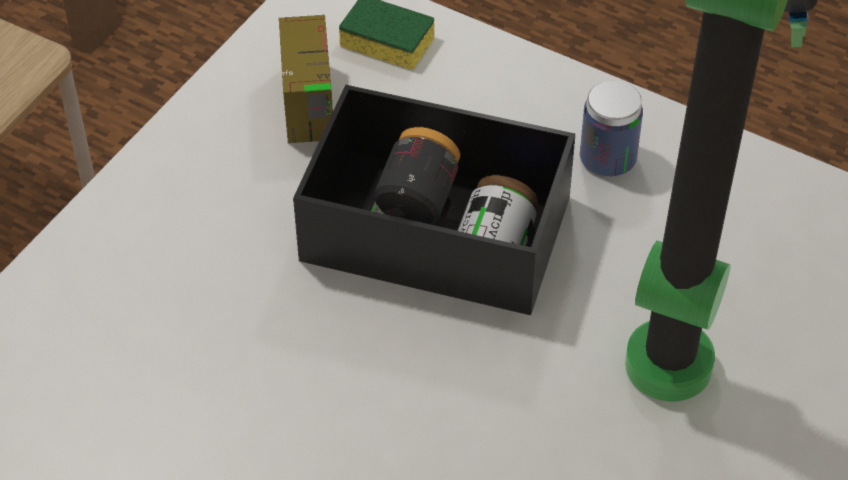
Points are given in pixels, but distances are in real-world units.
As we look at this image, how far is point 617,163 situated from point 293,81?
431 millimetres

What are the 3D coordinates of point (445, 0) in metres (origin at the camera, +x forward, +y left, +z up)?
(3.907, -0.048, 0.529)

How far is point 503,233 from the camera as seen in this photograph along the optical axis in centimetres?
211.7

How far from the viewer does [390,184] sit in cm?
210.1

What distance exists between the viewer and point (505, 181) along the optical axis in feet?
7.060

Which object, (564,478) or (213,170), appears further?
(213,170)

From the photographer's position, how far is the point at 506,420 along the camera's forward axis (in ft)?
6.751

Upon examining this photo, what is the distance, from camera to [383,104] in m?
2.239

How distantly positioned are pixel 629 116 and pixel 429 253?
319 millimetres

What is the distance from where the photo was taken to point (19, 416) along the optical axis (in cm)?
206.3

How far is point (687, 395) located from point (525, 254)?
251mm

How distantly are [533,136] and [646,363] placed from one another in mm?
329

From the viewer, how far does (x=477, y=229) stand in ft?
6.953

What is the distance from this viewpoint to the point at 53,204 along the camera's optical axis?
3527 mm

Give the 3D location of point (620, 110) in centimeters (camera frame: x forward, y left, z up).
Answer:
(222.5, -24.7, 16.3)

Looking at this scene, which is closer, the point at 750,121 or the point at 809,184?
the point at 809,184

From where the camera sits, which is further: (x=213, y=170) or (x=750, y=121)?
(x=750, y=121)
